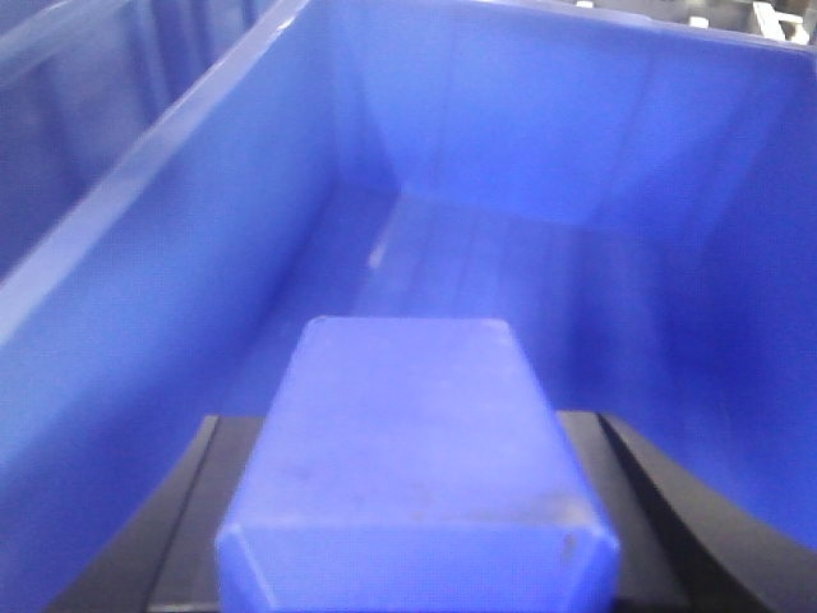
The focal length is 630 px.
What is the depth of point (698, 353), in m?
0.442
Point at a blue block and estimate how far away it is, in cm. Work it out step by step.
Location: (412, 482)
Opposite edges: (248, 465), (577, 465)
Size in the image = 577 - 248 = 329 px
Actual size: about 4.0 cm
Distance from the camera = focal length * actual size / size in the image = 630 * 4.0 / 329 = 7.7 cm
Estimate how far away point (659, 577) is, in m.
0.076
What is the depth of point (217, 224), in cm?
33.3
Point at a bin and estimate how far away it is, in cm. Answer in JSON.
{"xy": [591, 179], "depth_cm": 49.3}
